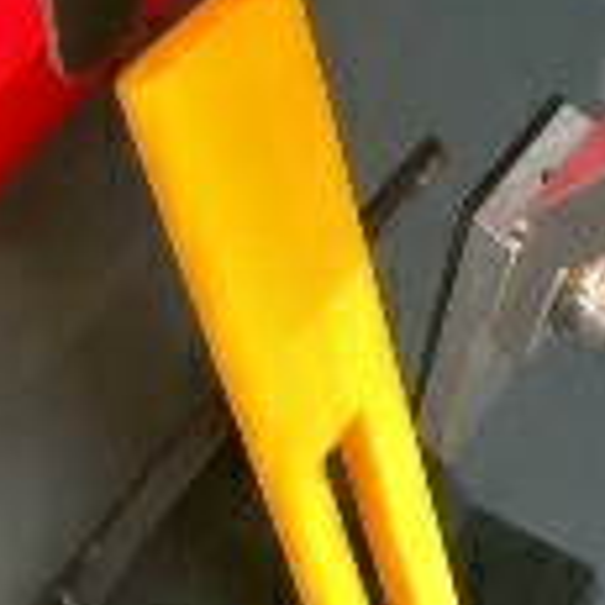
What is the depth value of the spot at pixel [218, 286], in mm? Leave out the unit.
160
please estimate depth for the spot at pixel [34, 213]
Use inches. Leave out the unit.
9.2
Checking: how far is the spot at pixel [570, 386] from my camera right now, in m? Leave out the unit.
0.301
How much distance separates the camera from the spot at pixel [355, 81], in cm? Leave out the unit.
29.5
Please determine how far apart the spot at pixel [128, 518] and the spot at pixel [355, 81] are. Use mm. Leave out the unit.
169
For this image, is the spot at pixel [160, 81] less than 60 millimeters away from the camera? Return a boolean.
False
